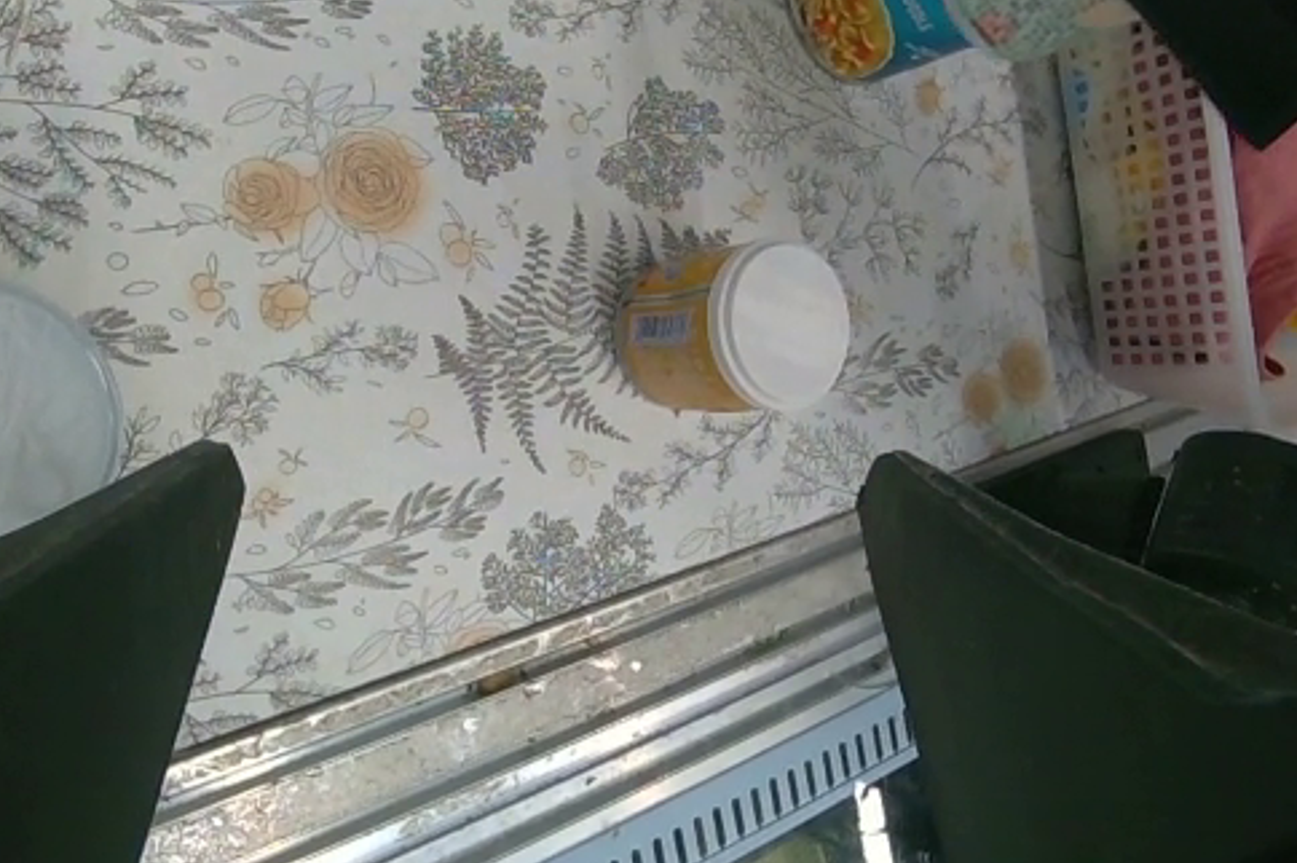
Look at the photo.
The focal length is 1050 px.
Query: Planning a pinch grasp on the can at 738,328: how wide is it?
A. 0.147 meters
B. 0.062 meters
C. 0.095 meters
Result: B.
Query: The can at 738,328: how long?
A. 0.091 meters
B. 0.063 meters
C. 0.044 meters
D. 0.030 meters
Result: A.
